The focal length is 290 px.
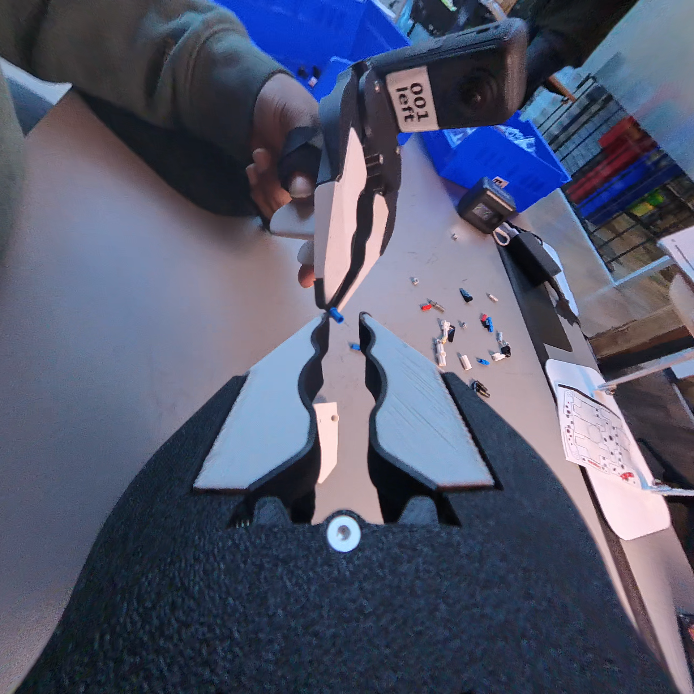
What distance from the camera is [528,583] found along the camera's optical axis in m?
0.05

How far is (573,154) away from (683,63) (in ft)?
3.75

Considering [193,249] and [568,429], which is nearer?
[193,249]

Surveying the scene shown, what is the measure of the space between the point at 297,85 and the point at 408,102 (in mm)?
84

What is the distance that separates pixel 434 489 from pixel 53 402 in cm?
20.3

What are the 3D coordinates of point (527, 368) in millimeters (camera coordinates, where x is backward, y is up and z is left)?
(-399, -30, -248)

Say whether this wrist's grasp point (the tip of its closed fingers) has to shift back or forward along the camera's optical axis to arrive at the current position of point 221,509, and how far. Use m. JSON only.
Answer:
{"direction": "back", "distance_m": 0.094}

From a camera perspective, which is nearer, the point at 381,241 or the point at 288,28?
the point at 381,241

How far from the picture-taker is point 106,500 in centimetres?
15.2

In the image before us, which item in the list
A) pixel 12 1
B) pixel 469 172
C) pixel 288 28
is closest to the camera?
pixel 12 1

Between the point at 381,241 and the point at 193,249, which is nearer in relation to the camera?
the point at 381,241

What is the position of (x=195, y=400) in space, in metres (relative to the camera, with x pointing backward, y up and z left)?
(-0.192, -0.035, 0.100)

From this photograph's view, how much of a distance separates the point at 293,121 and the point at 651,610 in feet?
1.87

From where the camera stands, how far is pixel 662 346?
1.58 meters

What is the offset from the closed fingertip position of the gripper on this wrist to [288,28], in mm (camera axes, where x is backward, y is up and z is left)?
(-274, 453, 86)

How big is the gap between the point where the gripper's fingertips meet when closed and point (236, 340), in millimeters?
111

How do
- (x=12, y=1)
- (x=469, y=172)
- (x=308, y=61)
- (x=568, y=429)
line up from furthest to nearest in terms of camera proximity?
(x=469, y=172)
(x=308, y=61)
(x=568, y=429)
(x=12, y=1)

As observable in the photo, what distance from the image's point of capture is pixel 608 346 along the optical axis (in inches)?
84.50

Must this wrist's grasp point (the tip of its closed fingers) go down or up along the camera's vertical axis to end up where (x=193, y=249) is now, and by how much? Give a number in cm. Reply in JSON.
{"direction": "up", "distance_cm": 6.6}

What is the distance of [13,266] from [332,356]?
21.5 cm

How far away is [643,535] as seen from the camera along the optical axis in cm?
35.7

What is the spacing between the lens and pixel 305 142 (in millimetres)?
171

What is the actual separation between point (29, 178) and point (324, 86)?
304 millimetres

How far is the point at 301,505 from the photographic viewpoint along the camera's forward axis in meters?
0.19

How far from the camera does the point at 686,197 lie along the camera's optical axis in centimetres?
339.6

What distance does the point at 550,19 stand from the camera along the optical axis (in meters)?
2.20

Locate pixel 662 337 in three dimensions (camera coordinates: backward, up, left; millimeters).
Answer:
(-1865, 61, -2018)
